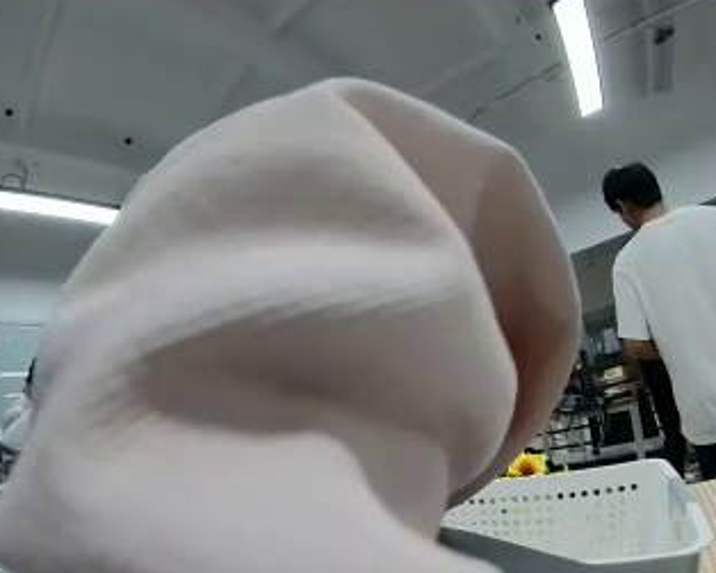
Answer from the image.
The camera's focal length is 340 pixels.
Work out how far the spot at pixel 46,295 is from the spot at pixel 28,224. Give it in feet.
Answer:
2.5 feet.
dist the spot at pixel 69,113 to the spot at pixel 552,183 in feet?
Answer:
15.2 feet.
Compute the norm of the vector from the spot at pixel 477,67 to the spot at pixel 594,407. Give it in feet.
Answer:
9.5 feet.
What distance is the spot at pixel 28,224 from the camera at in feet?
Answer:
8.2 feet.
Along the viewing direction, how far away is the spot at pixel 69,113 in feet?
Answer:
6.8 feet.
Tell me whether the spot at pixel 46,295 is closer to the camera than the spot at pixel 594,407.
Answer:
No.
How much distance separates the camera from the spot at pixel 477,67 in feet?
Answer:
9.6 feet.
